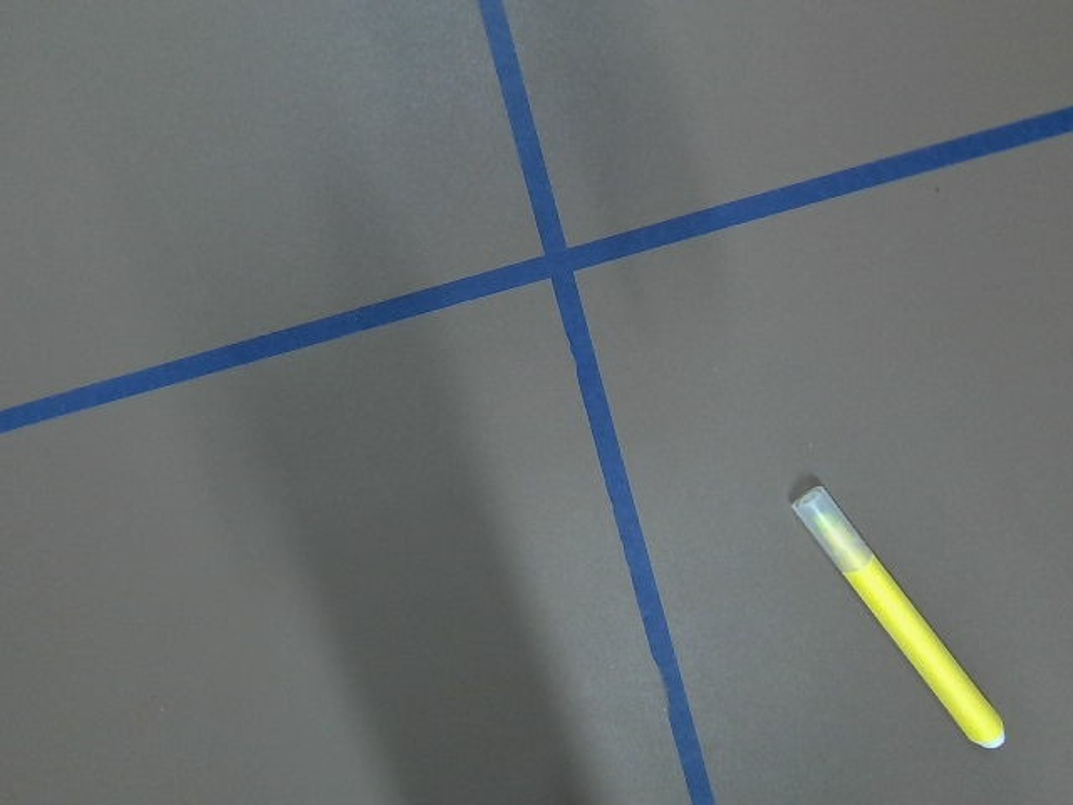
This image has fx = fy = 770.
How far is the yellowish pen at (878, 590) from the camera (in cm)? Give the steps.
Actual size: about 14.1 cm
Opposite edges: (804, 493), (998, 746)
Size in the image = sqrt((998 - 804)^2 + (746 - 493)^2) = 319 px
Depth = focal length * actual size / size in the image = 770 * 14.1 / 319 = 34.0 cm
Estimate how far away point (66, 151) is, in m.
0.34
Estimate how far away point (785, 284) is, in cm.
33.2
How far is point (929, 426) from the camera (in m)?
0.33
